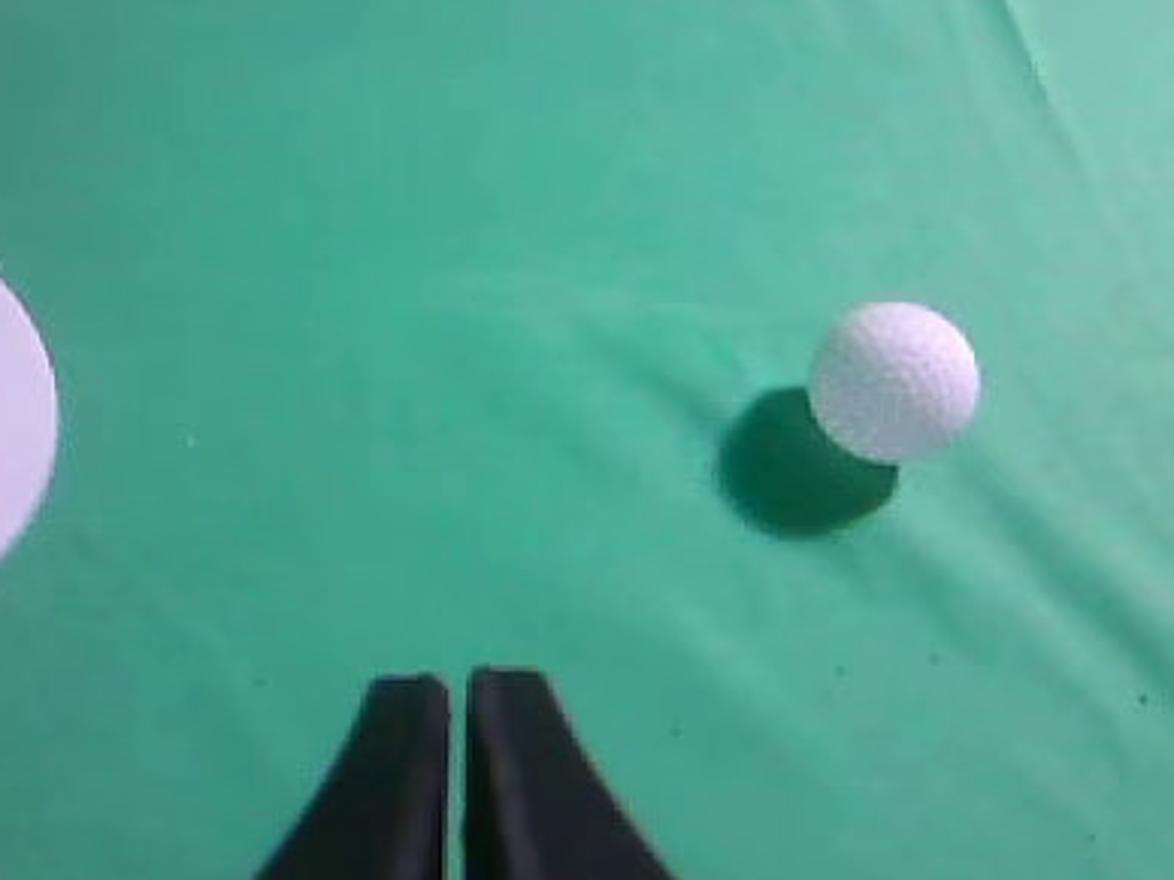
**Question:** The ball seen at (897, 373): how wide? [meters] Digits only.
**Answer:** 0.039

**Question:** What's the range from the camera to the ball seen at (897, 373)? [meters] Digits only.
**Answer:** 0.354

